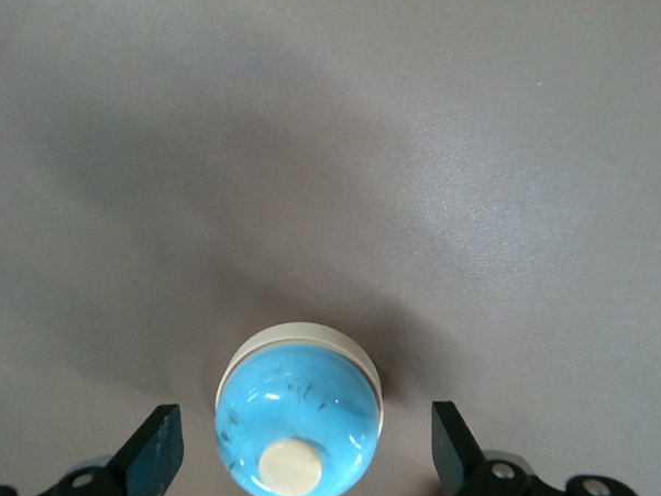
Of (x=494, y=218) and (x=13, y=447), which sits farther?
(x=13, y=447)

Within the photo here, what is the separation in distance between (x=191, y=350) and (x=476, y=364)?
11.3 cm

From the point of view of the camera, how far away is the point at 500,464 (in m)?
0.104

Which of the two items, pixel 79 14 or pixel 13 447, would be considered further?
pixel 13 447

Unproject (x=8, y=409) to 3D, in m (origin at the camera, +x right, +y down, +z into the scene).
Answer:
(-0.134, 0.067, 0.175)

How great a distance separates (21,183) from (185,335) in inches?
3.25

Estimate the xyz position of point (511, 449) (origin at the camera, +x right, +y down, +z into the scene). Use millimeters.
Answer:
(76, 84, 174)

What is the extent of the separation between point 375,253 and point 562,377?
91 mm

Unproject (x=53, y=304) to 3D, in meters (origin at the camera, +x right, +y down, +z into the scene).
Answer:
(-0.109, 0.022, 0.166)

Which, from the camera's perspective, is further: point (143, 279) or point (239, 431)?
point (143, 279)

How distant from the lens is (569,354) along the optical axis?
0.543 feet

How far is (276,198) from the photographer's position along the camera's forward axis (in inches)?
6.16

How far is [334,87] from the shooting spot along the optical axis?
14.9cm

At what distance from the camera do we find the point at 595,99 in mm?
147

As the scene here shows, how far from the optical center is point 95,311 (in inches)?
6.54

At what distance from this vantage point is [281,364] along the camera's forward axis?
5.62 inches

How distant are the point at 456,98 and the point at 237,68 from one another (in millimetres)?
77

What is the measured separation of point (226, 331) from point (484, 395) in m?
0.107

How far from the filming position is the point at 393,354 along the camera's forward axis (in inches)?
6.58

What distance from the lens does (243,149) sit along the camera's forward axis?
0.153m

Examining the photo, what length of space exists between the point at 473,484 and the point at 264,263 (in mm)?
99
